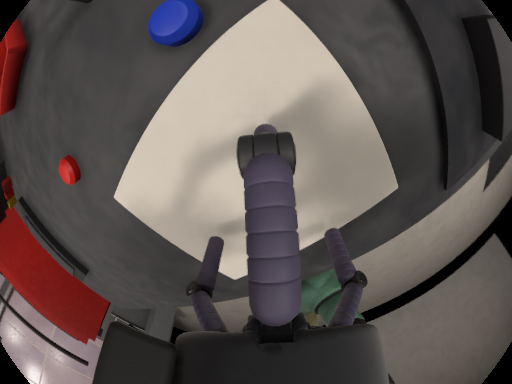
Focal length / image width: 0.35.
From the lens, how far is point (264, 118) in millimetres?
105

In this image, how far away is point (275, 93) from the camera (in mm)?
95

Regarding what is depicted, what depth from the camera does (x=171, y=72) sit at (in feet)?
0.30

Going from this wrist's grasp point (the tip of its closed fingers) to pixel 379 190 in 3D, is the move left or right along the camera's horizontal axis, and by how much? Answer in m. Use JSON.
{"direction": "right", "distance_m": 0.096}

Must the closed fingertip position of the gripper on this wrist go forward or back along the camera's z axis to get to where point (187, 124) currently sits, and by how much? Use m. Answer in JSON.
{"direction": "back", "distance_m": 0.024}

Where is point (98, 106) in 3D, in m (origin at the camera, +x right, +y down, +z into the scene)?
(-0.138, -0.075, 0.100)

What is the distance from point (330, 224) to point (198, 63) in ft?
0.54

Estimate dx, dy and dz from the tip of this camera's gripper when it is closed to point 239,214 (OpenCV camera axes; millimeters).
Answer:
(-26, 4, 18)

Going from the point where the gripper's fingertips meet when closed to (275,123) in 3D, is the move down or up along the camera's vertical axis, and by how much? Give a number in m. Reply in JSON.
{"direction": "up", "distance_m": 0.058}

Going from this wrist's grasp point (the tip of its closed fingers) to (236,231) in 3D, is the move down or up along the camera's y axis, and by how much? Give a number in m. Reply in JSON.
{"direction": "down", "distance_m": 0.022}

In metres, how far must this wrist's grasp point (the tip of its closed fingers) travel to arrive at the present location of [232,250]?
0.07

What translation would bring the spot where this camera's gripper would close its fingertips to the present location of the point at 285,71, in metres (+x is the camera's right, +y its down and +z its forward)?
(0.005, -0.085, -0.044)

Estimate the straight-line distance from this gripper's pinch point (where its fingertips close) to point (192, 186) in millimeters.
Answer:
65

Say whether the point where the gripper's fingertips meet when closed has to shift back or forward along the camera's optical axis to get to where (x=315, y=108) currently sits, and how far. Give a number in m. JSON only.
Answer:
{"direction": "back", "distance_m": 0.032}

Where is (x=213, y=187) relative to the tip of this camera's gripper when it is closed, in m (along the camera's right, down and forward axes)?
(-0.045, -0.018, 0.003)

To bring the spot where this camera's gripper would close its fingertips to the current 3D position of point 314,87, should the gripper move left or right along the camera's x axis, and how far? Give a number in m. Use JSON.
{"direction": "right", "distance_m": 0.023}

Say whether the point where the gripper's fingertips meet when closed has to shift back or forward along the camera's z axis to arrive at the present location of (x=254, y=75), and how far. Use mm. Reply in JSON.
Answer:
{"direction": "back", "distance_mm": 42}

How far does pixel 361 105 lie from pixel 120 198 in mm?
223

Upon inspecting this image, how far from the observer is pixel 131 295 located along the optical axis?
1.160 ft

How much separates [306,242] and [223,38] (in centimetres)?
18.1
